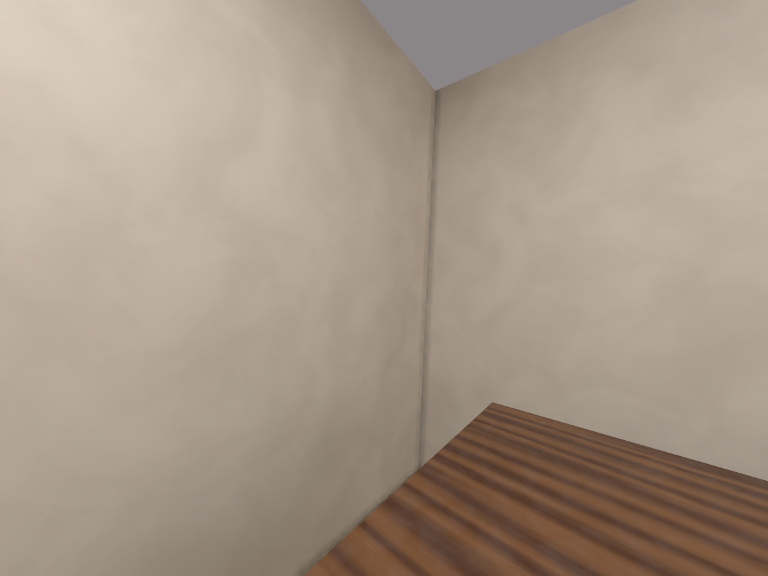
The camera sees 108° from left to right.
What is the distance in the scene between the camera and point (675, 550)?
43.0 centimetres

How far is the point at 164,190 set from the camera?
0.72 meters

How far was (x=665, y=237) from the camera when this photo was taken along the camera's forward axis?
3.641ft

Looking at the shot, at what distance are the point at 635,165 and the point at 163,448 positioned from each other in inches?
76.10

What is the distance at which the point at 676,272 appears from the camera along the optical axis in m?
1.09

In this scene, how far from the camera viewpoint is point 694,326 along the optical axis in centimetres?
105.5

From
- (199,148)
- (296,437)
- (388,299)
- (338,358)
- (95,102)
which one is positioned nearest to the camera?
(95,102)

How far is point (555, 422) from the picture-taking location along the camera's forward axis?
2.760 ft

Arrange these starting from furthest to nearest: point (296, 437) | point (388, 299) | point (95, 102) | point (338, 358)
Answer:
point (388, 299), point (338, 358), point (296, 437), point (95, 102)

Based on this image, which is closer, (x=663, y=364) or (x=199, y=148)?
(x=199, y=148)

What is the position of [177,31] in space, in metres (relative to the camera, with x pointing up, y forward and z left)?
(0.668, 0.728, 0.538)

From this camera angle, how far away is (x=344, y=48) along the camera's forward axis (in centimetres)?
117.3

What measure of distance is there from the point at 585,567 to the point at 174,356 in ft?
3.09

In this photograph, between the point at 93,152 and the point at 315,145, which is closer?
the point at 93,152

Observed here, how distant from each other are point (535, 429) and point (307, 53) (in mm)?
1474

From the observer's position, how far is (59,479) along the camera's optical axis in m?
0.60

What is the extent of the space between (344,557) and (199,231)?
810 millimetres

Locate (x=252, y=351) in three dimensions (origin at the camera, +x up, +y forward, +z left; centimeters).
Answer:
(-20.8, 91.6, 43.0)

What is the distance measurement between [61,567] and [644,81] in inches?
93.19

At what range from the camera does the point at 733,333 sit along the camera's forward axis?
996 millimetres

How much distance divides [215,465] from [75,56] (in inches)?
41.89

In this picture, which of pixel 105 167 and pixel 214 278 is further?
pixel 214 278

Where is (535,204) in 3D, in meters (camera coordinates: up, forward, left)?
(0.418, 1.402, -0.759)
